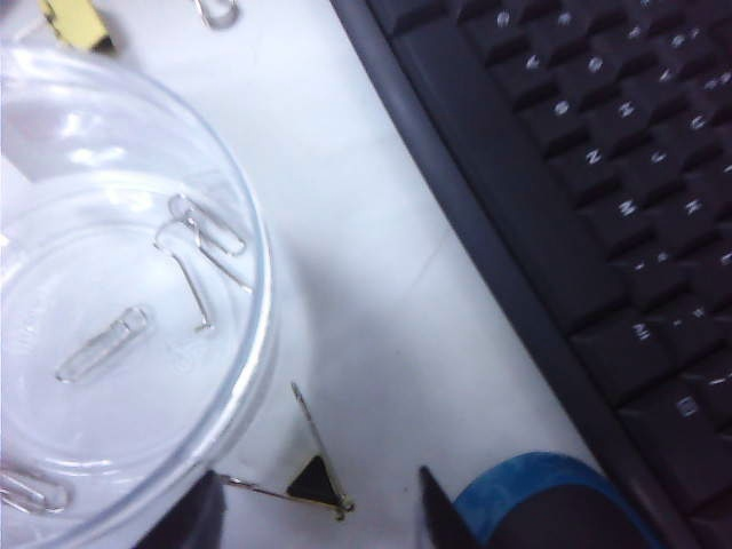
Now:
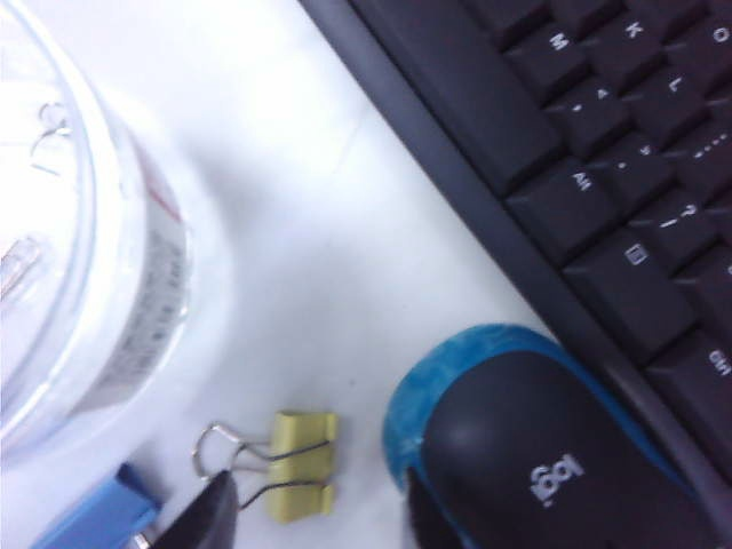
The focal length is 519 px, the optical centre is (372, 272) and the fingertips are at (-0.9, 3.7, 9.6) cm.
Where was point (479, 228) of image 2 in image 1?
[542, 358]
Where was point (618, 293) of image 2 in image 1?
[668, 440]
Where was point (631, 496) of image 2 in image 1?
out of view
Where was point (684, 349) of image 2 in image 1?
[728, 504]
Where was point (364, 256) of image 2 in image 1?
[429, 366]
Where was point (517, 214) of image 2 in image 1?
[580, 353]
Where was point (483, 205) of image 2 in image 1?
[548, 339]
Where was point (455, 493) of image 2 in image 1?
out of view
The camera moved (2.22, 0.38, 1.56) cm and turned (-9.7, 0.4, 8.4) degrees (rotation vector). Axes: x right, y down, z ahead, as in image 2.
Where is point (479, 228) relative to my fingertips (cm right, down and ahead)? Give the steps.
In image 1: (542, 358)
Lens distortion: small
Without the rotation = (542, 358) rotated by (9.7, -0.4, -8.4) degrees = (541, 244)
Parallax in x = 541 − 479 = 62 px
Pixels from centre = 541 − 372 = 169 px
Depth = (focal length × move right − pixels from centre × move ahead) ÷ parallax = (519 × 2.22 − 169 × 1.56) ÷ 62 = (1152.18 − 263.64) ÷ 62 = 888.54 ÷ 62 = 14.3 cm
Right of the camera = (x − centre x) × depth ÷ focal length = (479 − 372) × 14.3 ÷ 519 = 2.9 cm
Down from the camera = (y − centre y) × depth ÷ focal length = (228 − 272) × 14.3 ÷ 519 = -1.2 cm
Offset = (right, down, depth) − fingertips = (2.9, -1.2, 14.3) − (-0.9, 3.7, 9.6) = (3.8, -4.9, 4.7) cm
Between the fingers? no
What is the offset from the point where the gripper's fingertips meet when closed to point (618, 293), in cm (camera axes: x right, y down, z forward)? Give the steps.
In image 1: (668, 440)
Lens distortion: small
Without the rotation = (668, 440) rotated by (9.7, -0.4, -8.4) degrees = (668, 305)
Parallax in x = 668 − 618 = 50 px
Pixels from centre = 668 − 372 = 296 px
Depth = (focal length × move right − pixels from centre × move ahead) ÷ parallax = (519 × 2.22 − 296 × 1.56) ÷ 50 = (1152.18 − 461.76) ÷ 50 = 690.42 ÷ 50 = 13.8 cm
Right of the camera = (x − centre x) × depth ÷ focal length = (618 − 372) × 13.8 ÷ 519 = 6.5 cm
Down from the camera = (y − centre y) × depth ÷ focal length = (293 − 272) × 13.8 ÷ 519 = 0.6 cm
Offset = (right, down, depth) − fingertips = (6.5, 0.6, 13.8) − (-0.9, 3.7, 9.6) = (7.4, -3.1, 4.2) cm
Between the fingers? no
